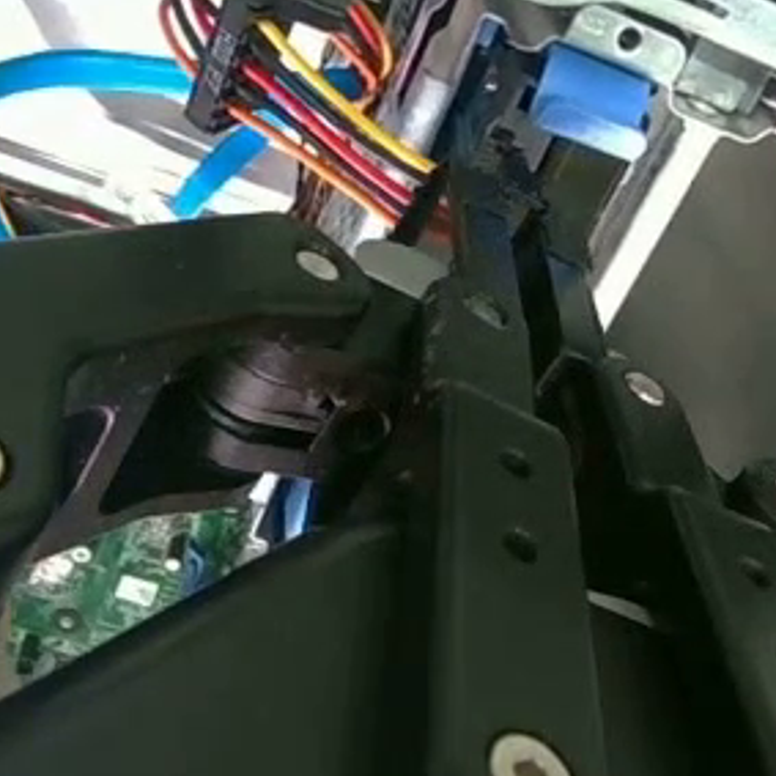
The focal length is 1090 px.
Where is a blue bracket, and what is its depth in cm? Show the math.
Pixel: (593, 97)
Edge pixels: (535, 82), (649, 122)
Size in the image = √((649 − 535)² + (122 − 82)²) = 121 px
Physical size ≈ 1.8 cm
Depth = focal length × physical size / size in the image = 1090 × 1.8 / 121 = 16.2 cm
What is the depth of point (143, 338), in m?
0.089
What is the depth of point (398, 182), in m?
0.163
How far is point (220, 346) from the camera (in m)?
0.100
